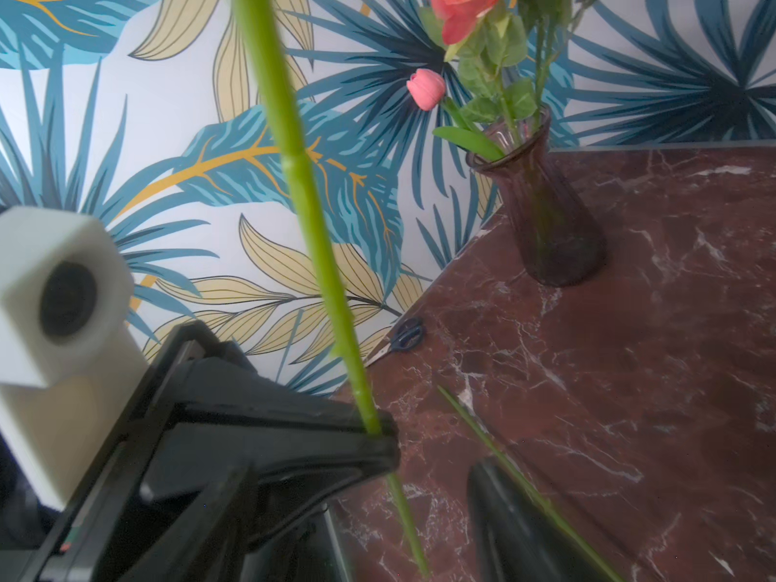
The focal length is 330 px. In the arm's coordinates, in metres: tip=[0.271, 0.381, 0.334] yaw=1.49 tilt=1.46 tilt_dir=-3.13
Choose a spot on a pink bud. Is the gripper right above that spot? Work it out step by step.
Pink bud: pixel (426, 86)
Spot straight below the gripper: below the picture
Gap right in the picture ≈ 0.095 m
Gap up in the picture ≈ 0.386 m
Picture right, in the arm's axes = (cos(yaw), sin(yaw)) = (cos(1.49), sin(1.49)) = (0.081, 0.997)
Picture up, in the arm's axes = (-sin(yaw), cos(yaw)) = (-0.997, 0.081)
Move = gap right × picture right + gap up × picture up = 0.095 × (0.081, 0.997) + 0.386 × (-0.997, 0.081) = (-0.377, 0.126) m
Target = tip + move = (0.271, 0.381) + (-0.377, 0.126) = (-0.106, 0.507) m
Length of the move = √((-0.377)² + 0.126²) = 0.397 m
Lined up (within 0.02 m)? 0.397 ≥ 0.02, so no
